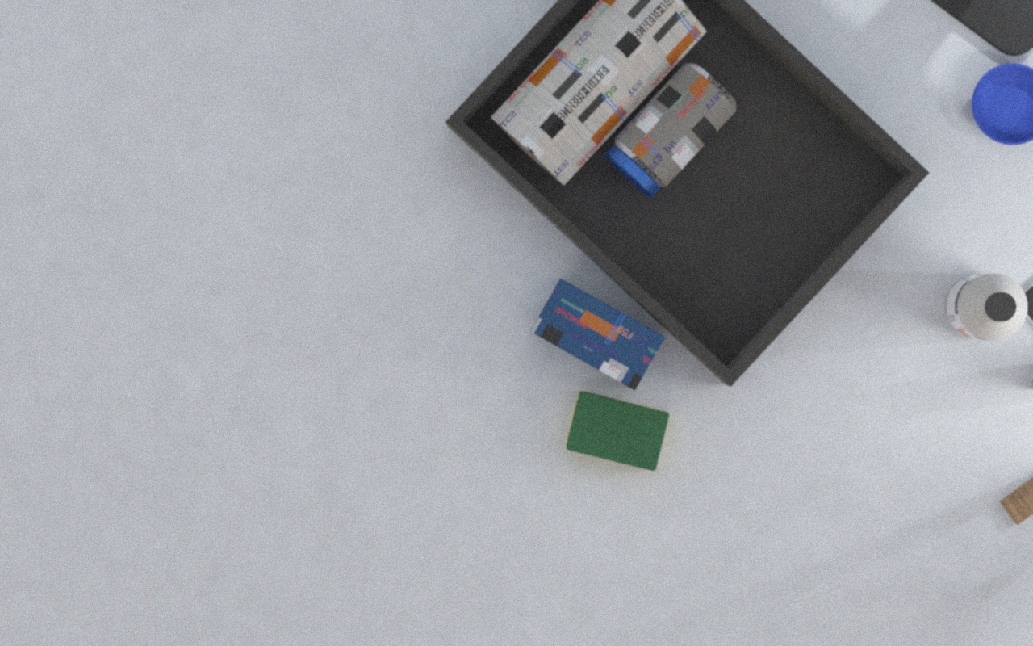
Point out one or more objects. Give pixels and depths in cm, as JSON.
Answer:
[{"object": "bowl", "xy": [1005, 103], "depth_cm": 288.8}, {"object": "bottle", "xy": [985, 307], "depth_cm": 275.0}]

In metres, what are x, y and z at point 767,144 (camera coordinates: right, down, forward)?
(0.265, -0.187, 2.890)

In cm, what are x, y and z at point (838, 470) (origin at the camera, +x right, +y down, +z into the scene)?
(34.0, 15.5, 289.5)

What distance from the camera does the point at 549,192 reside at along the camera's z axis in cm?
289.0

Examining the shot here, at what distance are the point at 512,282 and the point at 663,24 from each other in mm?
318

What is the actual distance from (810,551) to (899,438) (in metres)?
0.151

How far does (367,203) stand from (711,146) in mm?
367

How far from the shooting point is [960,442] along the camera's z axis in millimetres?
2894

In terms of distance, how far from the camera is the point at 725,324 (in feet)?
9.484

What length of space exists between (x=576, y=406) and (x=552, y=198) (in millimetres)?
222

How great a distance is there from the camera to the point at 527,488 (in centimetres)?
289.5

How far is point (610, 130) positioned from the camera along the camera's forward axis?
2839 millimetres

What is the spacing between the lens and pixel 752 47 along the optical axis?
9.478 feet

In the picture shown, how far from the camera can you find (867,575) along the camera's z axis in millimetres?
2895

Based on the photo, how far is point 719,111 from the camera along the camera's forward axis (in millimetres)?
2826
